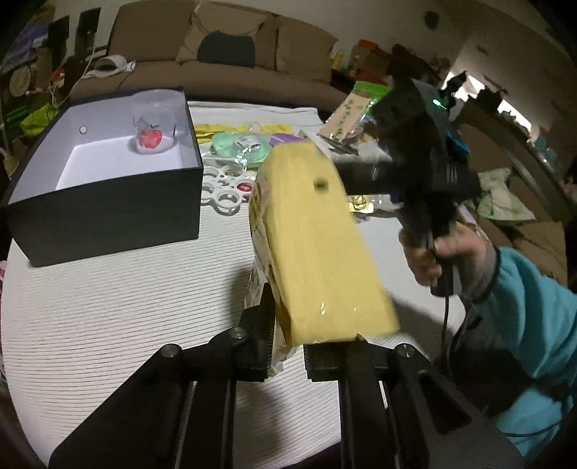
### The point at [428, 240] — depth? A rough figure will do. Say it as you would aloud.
eighteen centimetres

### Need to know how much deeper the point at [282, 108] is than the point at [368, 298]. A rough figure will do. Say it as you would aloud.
fifty-seven centimetres

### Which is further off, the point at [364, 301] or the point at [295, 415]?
the point at [295, 415]

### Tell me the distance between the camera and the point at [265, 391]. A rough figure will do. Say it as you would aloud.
nineteen centimetres

